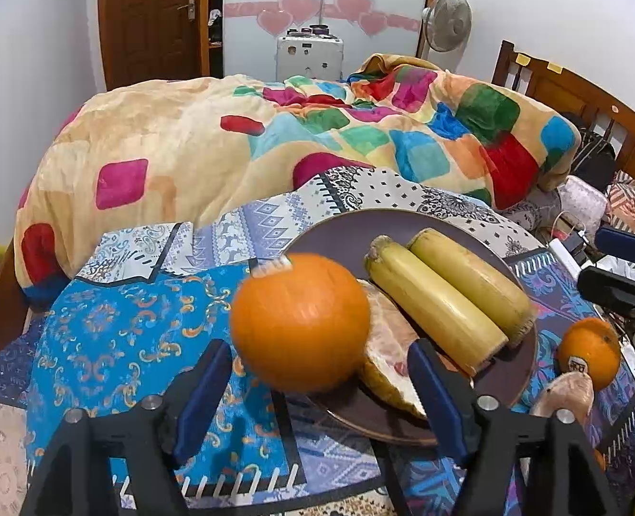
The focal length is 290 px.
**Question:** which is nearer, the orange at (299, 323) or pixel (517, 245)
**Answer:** the orange at (299, 323)

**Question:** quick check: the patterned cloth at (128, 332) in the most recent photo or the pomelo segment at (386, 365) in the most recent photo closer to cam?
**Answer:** the pomelo segment

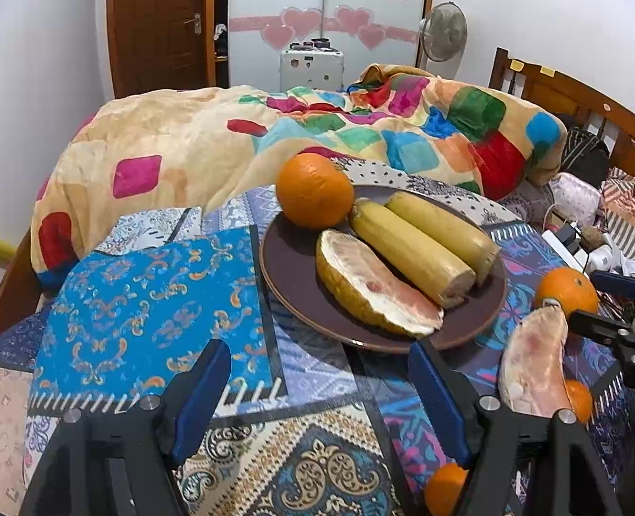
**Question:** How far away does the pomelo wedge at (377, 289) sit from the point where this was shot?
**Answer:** 17.4cm

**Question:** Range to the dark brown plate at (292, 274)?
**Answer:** 20.6cm

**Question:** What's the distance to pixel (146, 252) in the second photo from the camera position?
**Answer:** 23.5cm

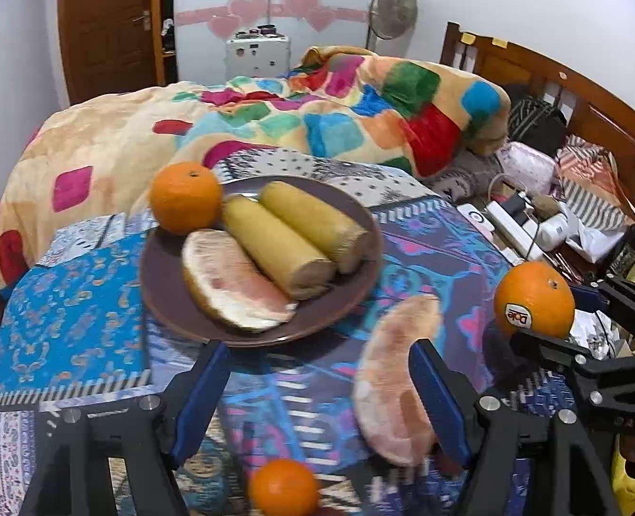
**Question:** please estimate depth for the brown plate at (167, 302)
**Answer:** 18.4cm

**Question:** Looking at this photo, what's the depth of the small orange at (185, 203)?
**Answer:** 21.1cm

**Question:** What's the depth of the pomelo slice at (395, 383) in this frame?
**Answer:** 13.6cm

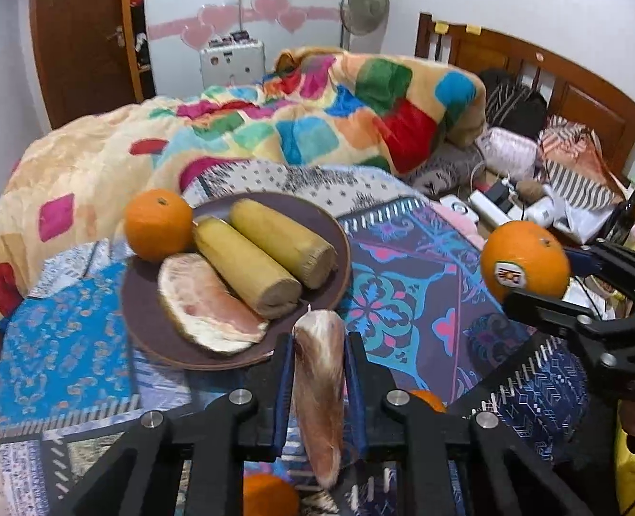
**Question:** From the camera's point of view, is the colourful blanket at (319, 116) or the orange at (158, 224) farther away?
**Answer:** the colourful blanket

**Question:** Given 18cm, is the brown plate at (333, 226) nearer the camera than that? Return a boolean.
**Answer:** false

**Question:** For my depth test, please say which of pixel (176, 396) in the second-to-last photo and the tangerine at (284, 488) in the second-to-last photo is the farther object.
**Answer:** the tangerine at (284, 488) in the second-to-last photo

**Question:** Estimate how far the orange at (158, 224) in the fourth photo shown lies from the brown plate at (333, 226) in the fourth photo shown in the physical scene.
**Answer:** 14.9cm

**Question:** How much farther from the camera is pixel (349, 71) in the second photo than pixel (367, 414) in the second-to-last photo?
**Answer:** 161.9cm

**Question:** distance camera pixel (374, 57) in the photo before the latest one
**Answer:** 67.6cm

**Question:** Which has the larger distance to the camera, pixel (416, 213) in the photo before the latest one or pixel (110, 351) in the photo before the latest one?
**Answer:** pixel (416, 213) in the photo before the latest one

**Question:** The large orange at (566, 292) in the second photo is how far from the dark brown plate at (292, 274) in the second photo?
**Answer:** 21.1cm

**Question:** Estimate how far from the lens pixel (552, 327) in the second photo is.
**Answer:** 14.2cm

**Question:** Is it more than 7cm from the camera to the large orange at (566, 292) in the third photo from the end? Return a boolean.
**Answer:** true

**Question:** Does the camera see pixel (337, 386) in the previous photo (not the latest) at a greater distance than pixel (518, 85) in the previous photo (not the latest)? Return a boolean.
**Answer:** false

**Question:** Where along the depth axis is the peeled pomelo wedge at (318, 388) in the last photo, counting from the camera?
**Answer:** 10.5cm

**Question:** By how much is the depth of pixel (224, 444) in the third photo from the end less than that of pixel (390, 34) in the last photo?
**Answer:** 131.0cm

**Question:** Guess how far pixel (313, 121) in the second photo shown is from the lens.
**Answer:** 62.1cm

